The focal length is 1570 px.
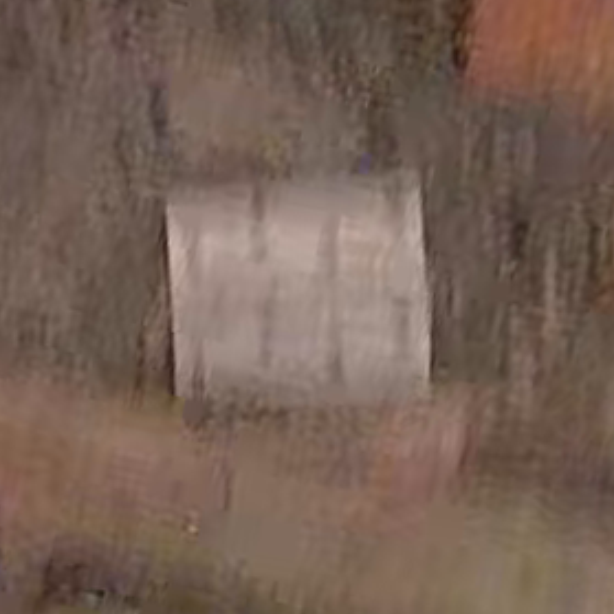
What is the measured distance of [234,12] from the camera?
23.92 inches

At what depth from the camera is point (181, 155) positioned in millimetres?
613

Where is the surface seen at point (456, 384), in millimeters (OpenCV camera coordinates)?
(57, 29, 600)

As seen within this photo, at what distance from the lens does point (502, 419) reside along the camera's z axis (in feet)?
1.957

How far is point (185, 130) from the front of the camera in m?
0.614

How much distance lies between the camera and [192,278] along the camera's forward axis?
0.609 metres

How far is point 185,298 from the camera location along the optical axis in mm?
608

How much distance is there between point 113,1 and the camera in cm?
61.5

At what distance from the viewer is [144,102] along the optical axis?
24.25 inches

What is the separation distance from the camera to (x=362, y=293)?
23.78 inches
